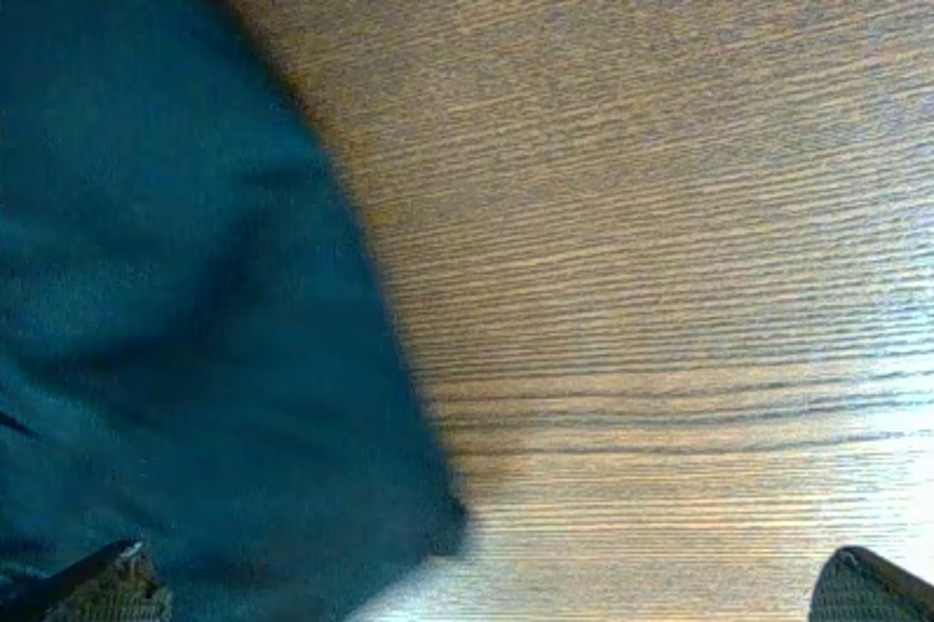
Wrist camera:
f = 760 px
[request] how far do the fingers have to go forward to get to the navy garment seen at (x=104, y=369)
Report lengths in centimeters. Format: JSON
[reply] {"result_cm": 17.4}
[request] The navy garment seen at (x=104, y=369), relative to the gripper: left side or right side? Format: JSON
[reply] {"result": "left"}
